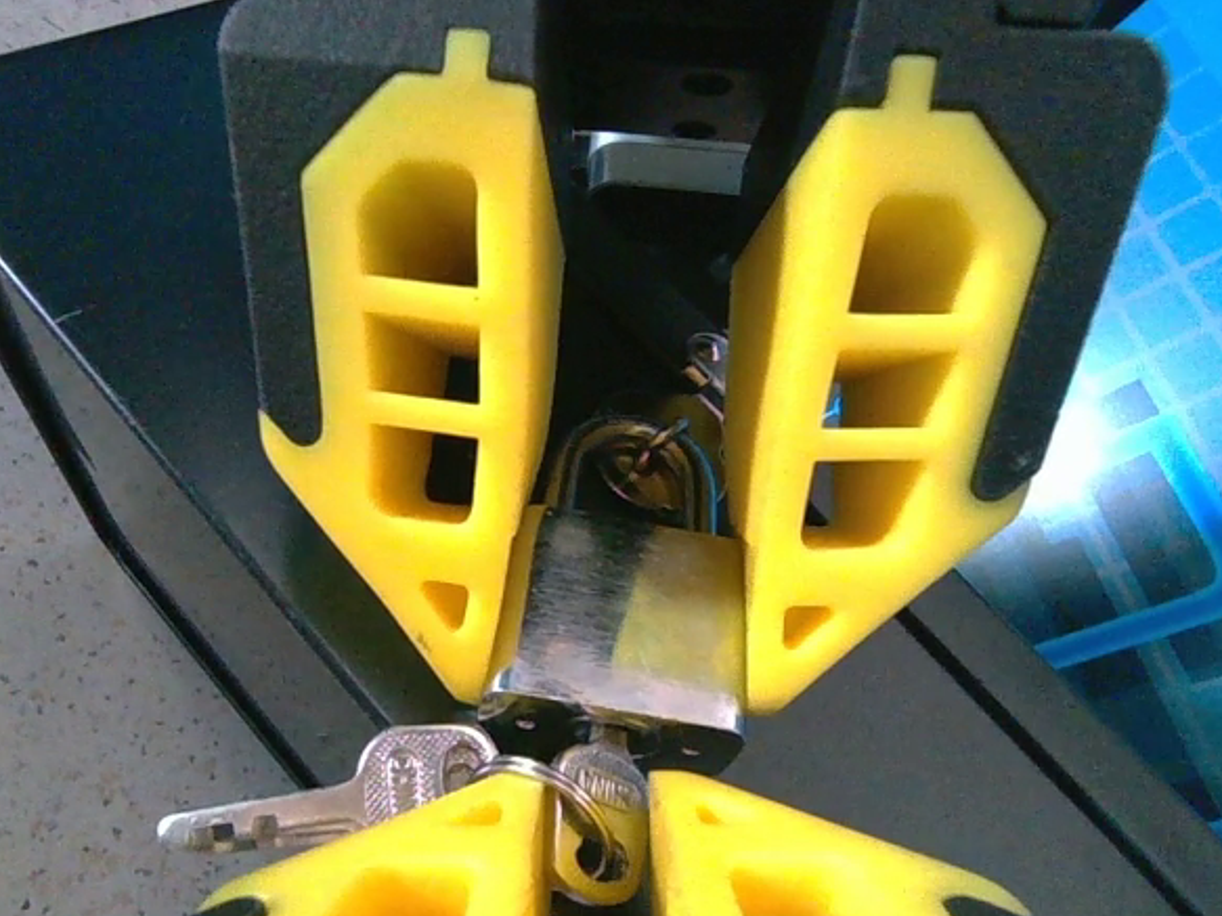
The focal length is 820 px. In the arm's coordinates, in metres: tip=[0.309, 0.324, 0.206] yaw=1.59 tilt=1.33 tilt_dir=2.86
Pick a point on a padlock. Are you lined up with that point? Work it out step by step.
Padlock: at (621, 625)
Going straight down, the gripper lands at: (598, 812)
Error right in the picture: about -0.013 m (as if seen from straight overhead; perspective puts the point's pixel right of the landing spot)
Error up in the picture: about 0.013 m
Picture right, in the arm's axes = (cos(yaw), sin(yaw)) = (cos(1.59), sin(1.59)) = (-0.019, 1.000)
Picture up, in the arm's axes = (-sin(yaw), cos(yaw)) = (-1.000, -0.019)
Move = error right * picture right + error up * picture up = -0.013 * (-0.019, 1.000) + 0.013 * (-1.000, -0.019) = (-0.013, -0.013) m
New position = tip + move = (0.309, 0.324) + (-0.013, -0.013) = (0.296, 0.311) m
Length of the move = sqrt((-0.013)^2 + (-0.013)^2) = 0.018 m
Lined up (within 0.02 m)? 0.018 < 0.02, so yes
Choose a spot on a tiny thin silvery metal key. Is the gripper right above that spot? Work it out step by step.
Tiny thin silvery metal key: at (411, 766)
Going straight down, the gripper lands at: (598, 812)
Error right in the picture: about -0.018 m
Error up in the picture: about 0.003 m
Picture right, in the arm's axes = (cos(yaw), sin(yaw)) = (cos(1.59), sin(1.59)) = (-0.019, 1.000)
Picture up, in the arm's axes = (-sin(yaw), cos(yaw)) = (-1.000, -0.019)
Move = error right * picture right + error up * picture up = -0.018 * (-0.019, 1.000) + 0.003 * (-1.000, -0.019) = (-0.003, -0.018) m
New position = tip + move = (0.309, 0.324) + (-0.003, -0.018) = (0.306, 0.306) m
Length of the move = sqrt((-0.003)^2 + (-0.018)^2) = 0.018 m
Lined up (within 0.02 m)? 0.018 < 0.02, so yes
